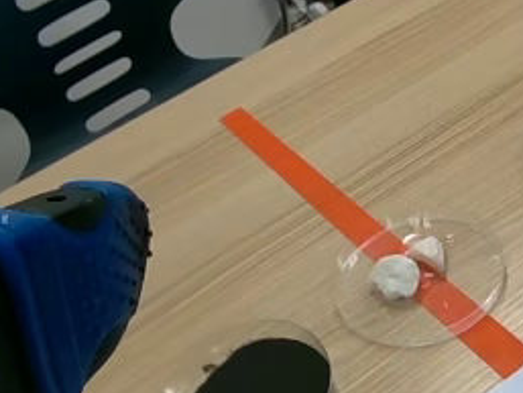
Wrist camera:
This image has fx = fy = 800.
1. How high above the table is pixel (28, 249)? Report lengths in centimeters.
25.5 centimetres.
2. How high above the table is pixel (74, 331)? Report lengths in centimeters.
24.0 centimetres.
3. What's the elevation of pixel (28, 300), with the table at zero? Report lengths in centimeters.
25.1 centimetres.
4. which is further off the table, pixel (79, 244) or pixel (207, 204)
Pixel (79, 244).
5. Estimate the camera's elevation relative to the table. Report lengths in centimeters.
30.8 centimetres.
